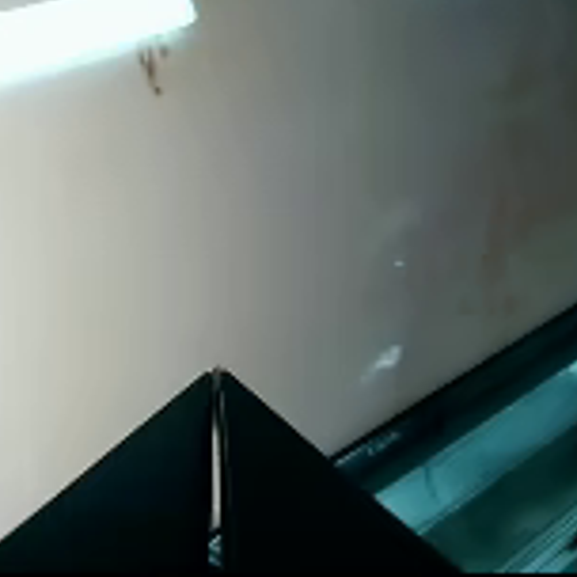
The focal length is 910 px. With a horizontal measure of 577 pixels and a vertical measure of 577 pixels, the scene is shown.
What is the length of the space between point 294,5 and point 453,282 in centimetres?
21.4

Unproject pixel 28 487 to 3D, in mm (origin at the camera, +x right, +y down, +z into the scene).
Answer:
(-135, 104, 468)

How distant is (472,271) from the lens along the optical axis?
2.089ft

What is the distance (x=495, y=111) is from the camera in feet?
2.092

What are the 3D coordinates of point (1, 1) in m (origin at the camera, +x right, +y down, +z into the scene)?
(-0.146, -0.147, 0.452)

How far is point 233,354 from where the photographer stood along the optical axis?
1.752 ft

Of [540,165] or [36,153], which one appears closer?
[36,153]

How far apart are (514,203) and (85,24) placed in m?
0.329

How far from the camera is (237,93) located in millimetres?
527

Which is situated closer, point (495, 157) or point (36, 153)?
point (36, 153)

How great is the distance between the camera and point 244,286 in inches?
21.05

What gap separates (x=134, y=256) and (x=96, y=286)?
0.091 ft

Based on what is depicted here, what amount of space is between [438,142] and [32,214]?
280mm

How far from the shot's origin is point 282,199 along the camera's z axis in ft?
1.792

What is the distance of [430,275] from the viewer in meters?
0.616

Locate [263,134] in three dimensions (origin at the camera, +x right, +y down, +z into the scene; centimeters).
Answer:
(-1.5, -9.1, 53.8)

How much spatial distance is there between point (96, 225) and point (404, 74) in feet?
0.766

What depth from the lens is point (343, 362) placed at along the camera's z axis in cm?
58.0

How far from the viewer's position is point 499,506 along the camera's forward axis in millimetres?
647

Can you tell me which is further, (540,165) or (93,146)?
(540,165)

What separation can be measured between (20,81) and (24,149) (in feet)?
0.116
